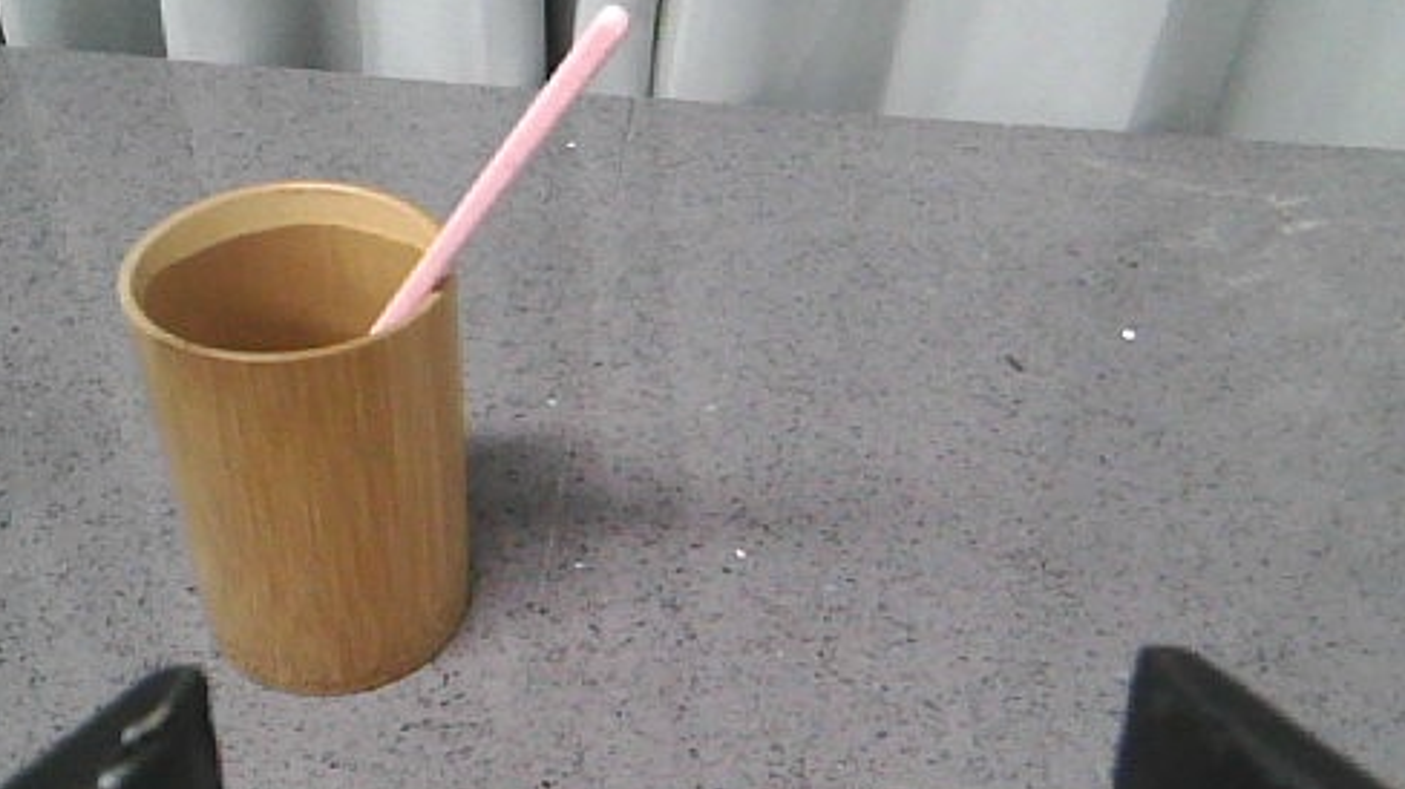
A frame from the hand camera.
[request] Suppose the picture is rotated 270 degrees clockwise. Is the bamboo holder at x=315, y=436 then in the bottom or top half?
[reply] Bottom.
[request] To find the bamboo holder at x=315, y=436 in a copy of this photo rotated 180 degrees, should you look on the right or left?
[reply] Right.
